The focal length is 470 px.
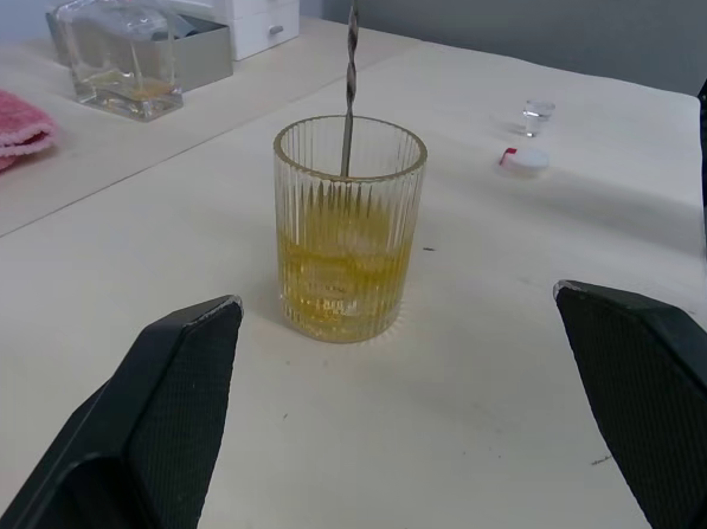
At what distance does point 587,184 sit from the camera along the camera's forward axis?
0.39 metres

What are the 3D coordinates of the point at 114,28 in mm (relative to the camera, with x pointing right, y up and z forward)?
(-201, 198, 390)

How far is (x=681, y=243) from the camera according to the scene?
33.0 centimetres

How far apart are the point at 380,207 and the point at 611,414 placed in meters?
0.13

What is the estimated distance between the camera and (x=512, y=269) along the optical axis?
0.29 m

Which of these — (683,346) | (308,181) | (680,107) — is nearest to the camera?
(683,346)

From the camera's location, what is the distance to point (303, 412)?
0.21 meters

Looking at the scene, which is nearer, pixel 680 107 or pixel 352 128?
pixel 352 128

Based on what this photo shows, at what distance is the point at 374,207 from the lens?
195 millimetres

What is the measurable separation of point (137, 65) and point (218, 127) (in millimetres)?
82

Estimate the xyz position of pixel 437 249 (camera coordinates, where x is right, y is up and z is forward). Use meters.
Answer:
(0.054, 0.010, 0.305)

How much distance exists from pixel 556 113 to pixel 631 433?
518 mm

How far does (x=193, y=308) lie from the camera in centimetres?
8.8

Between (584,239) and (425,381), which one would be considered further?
(584,239)

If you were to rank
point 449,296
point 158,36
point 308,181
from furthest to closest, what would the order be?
point 158,36
point 449,296
point 308,181

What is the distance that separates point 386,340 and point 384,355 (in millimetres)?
10

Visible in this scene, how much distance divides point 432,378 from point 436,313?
0.05m

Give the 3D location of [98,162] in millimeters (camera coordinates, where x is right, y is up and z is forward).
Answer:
(-200, 80, 367)

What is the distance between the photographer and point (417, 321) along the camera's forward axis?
25.6 cm

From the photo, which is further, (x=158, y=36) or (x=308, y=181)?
(x=158, y=36)

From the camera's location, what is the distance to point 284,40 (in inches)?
26.08

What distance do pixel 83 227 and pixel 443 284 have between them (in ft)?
0.75

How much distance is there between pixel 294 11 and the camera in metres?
0.64
